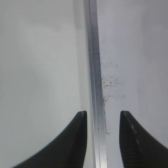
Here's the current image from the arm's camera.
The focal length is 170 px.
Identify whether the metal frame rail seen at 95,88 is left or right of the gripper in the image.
left

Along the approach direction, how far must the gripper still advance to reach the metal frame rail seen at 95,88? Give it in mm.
134 millimetres

